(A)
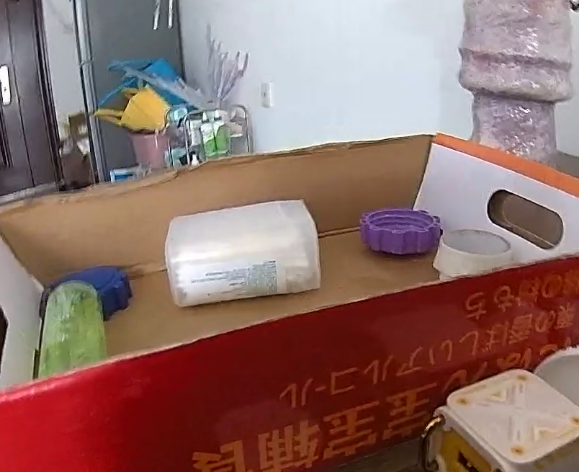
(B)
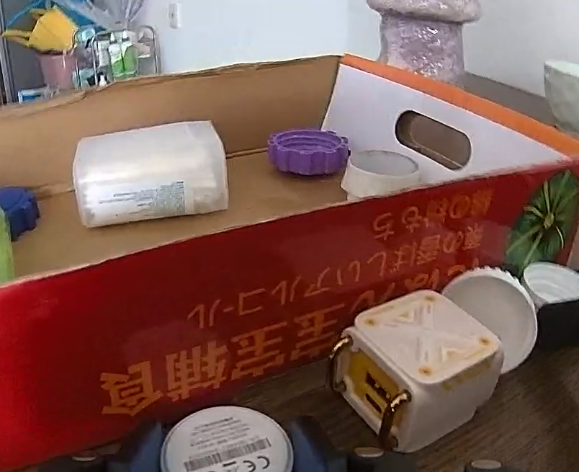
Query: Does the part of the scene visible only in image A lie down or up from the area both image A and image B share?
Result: up
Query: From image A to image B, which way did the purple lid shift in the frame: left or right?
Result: left
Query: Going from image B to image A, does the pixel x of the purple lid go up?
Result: yes
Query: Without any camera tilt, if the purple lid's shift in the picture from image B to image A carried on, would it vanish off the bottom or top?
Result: bottom
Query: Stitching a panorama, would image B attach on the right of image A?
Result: yes
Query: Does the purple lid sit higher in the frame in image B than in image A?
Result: yes
